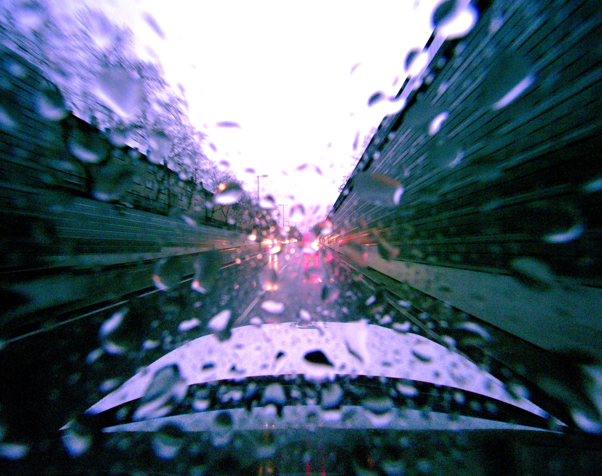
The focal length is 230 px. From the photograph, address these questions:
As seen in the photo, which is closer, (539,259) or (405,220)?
(539,259)

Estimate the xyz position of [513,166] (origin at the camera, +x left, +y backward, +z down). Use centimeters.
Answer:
(-283, -306, -95)

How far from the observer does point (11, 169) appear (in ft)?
13.8

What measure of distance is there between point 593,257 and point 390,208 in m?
5.55

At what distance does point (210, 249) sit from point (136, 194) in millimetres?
17947

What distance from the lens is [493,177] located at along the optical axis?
3454 millimetres

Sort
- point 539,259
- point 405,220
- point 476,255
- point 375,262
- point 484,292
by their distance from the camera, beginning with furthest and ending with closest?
1. point 375,262
2. point 405,220
3. point 476,255
4. point 484,292
5. point 539,259

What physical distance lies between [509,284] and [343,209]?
15.2 metres

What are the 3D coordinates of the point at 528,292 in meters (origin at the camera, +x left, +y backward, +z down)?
(-2.84, -2.86, 0.70)

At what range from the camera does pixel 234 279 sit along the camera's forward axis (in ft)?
28.9

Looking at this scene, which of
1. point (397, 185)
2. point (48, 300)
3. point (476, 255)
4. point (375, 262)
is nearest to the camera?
point (476, 255)

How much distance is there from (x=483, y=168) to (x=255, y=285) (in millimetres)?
6506

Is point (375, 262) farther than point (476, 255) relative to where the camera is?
Yes

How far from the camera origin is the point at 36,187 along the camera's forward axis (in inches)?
180

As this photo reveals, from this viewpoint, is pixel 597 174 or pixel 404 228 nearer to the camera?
pixel 597 174

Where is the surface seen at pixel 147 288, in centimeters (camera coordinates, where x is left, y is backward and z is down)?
(473, -675, 152)

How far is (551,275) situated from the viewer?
2.61 m

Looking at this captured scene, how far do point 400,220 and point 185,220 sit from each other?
24.8 metres

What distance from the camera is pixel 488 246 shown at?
355 centimetres

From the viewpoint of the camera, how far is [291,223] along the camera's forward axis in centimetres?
6681

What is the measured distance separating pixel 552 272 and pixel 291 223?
64.7 meters

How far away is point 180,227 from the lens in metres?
24.5

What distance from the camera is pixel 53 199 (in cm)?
483
